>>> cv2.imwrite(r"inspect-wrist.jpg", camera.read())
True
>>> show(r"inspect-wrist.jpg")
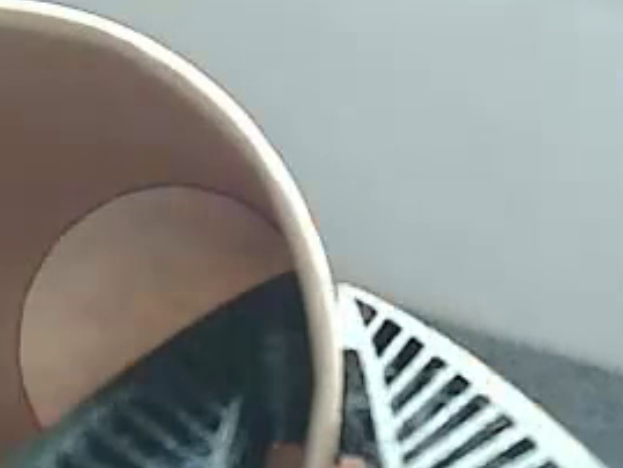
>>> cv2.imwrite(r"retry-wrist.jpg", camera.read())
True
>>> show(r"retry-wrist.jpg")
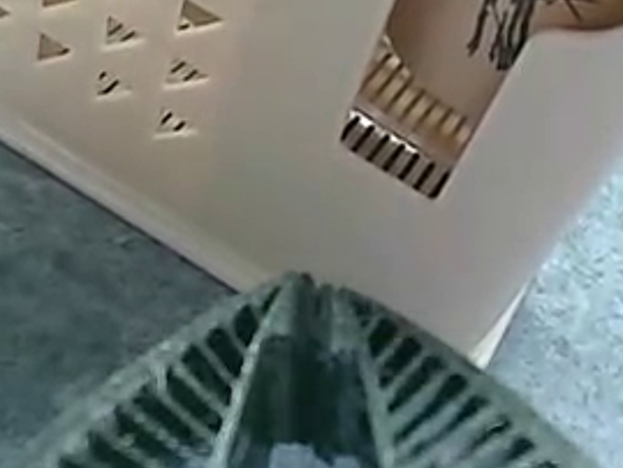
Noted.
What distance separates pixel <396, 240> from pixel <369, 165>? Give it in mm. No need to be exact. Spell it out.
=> Eighteen millimetres
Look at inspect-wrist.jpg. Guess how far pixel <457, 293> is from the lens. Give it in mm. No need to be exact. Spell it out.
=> Five hundred sixty-one millimetres
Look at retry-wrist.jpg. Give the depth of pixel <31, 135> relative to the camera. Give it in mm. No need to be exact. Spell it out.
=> Two hundred forty-five millimetres
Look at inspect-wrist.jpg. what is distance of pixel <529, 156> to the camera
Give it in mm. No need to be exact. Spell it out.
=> Four hundred ninety-eight millimetres
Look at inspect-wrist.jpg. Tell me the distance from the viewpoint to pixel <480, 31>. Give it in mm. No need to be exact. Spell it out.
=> Four hundred sixty-eight millimetres
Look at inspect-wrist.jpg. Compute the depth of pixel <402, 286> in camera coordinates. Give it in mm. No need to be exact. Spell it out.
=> Five hundred seventy-two millimetres
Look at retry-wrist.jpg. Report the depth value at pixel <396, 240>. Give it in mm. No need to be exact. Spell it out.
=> Two hundred seven millimetres
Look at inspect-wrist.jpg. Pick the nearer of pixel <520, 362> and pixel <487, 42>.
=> Pixel <487, 42>
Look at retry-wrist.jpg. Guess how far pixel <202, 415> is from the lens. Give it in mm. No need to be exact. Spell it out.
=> One hundred nine millimetres
